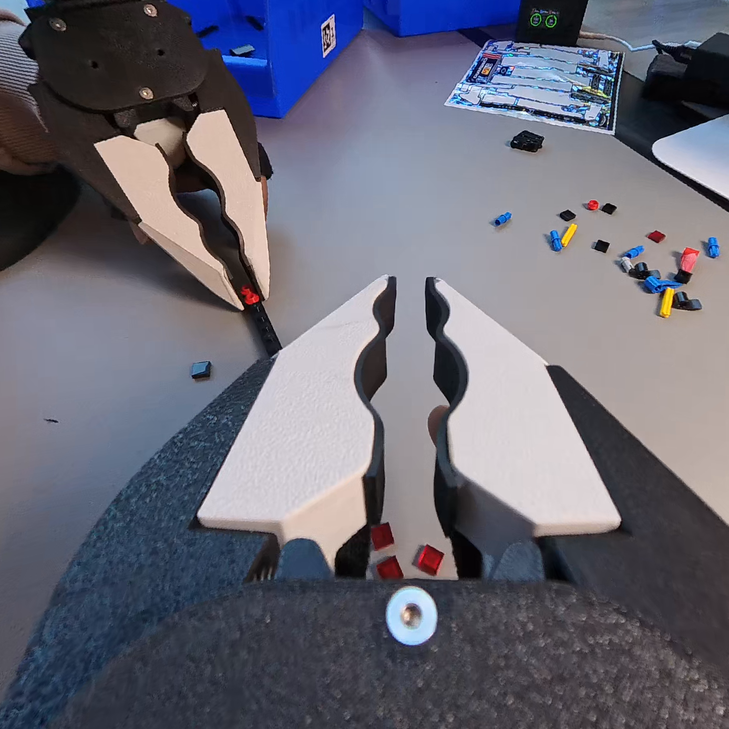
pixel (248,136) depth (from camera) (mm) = 228
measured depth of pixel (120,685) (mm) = 52
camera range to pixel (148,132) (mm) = 228
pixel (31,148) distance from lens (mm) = 278
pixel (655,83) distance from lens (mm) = 366
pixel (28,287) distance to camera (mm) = 270
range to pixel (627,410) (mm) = 195
